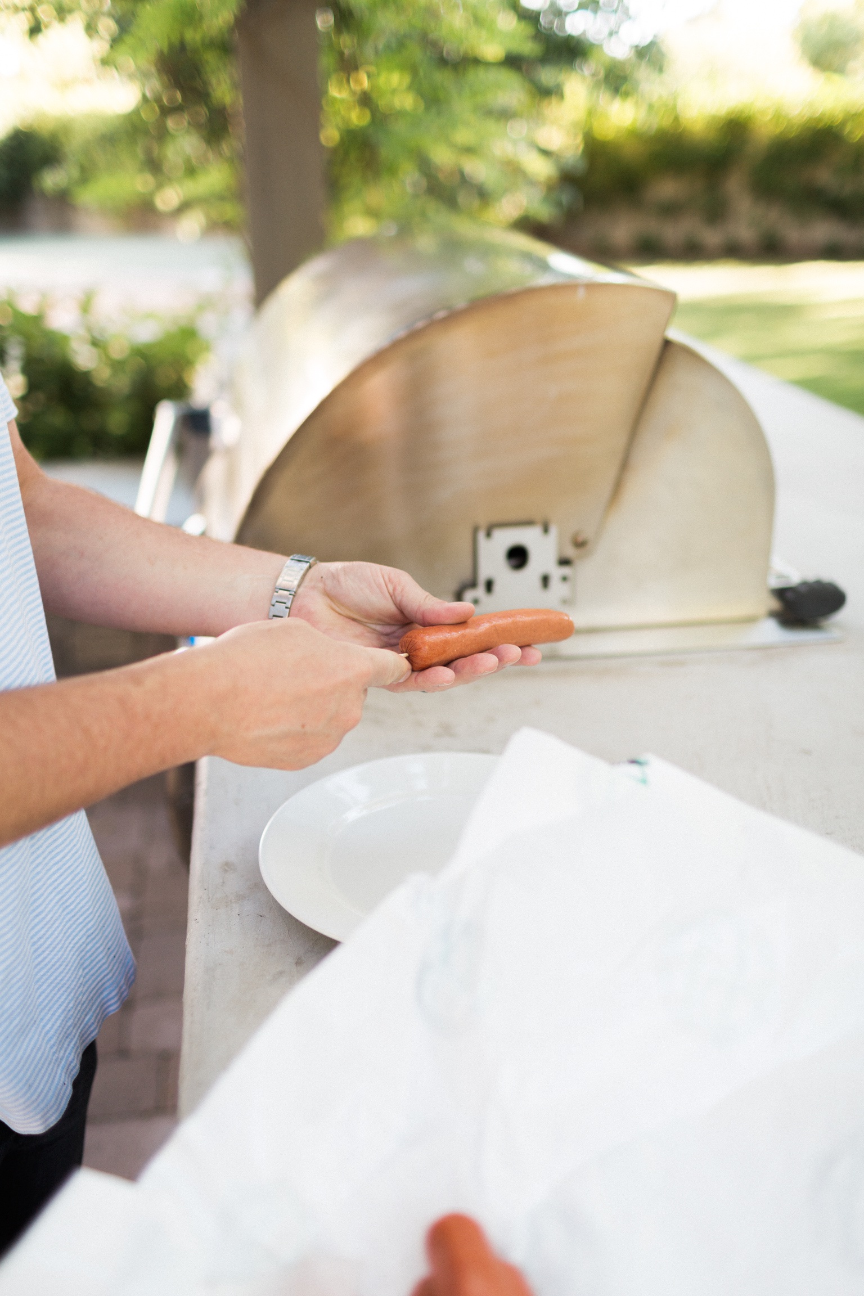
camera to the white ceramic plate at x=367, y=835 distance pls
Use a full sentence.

Along the camera's viewing axis, the white ceramic plate at x=367, y=835 is 40.7 in out.

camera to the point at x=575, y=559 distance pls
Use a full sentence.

Along the camera's viewing axis, the point at x=575, y=559 is 55.6 in out.

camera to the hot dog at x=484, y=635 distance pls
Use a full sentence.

Along the camera's viewing axis, the hot dog at x=484, y=635 is 43.3 in out.

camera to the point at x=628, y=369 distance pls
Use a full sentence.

Along the camera's viewing axis, the point at x=628, y=369 is 52.0 in out.

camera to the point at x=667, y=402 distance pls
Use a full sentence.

Along the camera's viewing axis, the point at x=667, y=402 is 53.7 in out.

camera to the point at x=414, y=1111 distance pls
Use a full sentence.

Along the camera's viewing axis, the point at x=414, y=1111 is 28.9 in out.

